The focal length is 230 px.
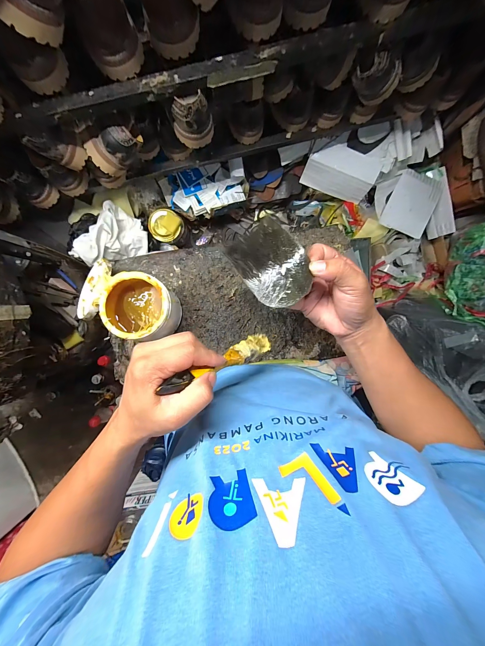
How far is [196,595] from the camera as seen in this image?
0.463ft

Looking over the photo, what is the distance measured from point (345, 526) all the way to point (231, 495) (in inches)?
3.44

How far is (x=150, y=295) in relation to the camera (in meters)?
0.401

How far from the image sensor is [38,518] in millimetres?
252

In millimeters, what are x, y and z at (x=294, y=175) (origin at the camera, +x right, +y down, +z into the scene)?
(175, -498, 790)

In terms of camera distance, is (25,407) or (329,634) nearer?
(329,634)

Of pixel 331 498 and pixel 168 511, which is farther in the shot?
pixel 168 511

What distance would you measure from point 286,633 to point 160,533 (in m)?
0.109

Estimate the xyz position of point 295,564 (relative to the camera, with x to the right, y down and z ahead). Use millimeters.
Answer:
(33, 150, 145)

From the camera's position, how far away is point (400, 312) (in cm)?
72.6

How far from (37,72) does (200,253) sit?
367 millimetres

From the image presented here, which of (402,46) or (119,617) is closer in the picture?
(119,617)

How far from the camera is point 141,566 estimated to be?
168 millimetres

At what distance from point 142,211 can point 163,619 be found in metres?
0.872

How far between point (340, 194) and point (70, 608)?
3.309ft

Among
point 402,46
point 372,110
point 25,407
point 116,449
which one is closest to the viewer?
point 116,449

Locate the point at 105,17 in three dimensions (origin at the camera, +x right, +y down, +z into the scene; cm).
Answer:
(-19.9, -44.1, 33.8)

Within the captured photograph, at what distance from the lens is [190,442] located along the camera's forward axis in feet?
0.920

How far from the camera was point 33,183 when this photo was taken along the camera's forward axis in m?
0.560

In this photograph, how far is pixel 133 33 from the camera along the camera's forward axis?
0.371 m

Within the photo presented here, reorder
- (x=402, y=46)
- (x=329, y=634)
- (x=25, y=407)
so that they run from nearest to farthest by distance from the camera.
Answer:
(x=329, y=634) → (x=402, y=46) → (x=25, y=407)

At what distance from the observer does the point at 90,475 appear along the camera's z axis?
23.8 cm

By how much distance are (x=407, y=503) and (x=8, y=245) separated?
72.8 centimetres
